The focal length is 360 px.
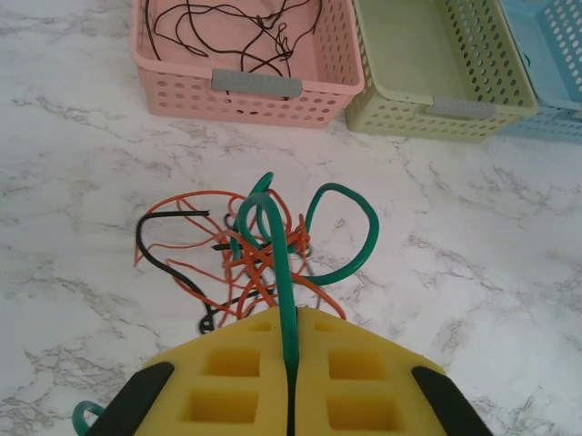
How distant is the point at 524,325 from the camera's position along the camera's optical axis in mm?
388

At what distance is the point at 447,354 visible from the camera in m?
0.352

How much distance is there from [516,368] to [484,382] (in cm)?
4.7

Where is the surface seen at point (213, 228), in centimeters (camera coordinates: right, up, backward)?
(-7.2, -1.1, -33.5)

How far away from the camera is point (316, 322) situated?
0.082m

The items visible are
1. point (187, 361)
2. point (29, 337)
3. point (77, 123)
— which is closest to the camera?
point (187, 361)

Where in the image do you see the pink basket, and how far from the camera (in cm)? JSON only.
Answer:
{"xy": [245, 96], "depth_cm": 33.3}

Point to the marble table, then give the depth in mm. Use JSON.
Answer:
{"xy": [473, 272], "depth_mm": 395}

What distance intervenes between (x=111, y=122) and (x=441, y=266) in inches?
14.75

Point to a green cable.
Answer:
[287, 272]

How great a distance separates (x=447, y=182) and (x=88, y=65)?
0.423 meters

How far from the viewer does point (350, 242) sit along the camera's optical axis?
368mm

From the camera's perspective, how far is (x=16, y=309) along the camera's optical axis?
27.1 centimetres

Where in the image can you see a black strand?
(140, 231)

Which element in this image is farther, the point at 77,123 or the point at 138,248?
the point at 77,123

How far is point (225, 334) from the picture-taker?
7.5cm

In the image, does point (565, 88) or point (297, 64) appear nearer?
point (297, 64)

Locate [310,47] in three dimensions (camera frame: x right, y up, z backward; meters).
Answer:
(0.027, 0.215, -0.446)

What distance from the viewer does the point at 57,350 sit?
0.882 feet

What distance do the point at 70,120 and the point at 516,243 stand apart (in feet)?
1.670

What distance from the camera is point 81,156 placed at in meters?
0.326
